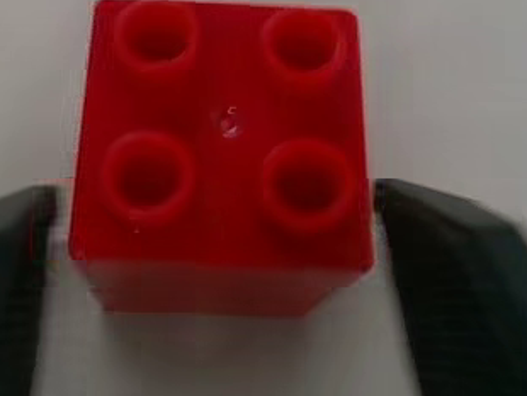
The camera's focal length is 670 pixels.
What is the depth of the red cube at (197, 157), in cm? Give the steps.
Real size ≈ 3.6 cm
Edge pixels: (76, 152), (367, 164)
Apparent size = √((367 - 76)² + (164 - 152)²) = 291 px
Depth = focal length · real size / apparent size = 670 · 3.6 / 291 = 8.3 cm
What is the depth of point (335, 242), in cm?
7.9
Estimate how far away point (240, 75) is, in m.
0.09
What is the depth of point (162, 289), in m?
0.09
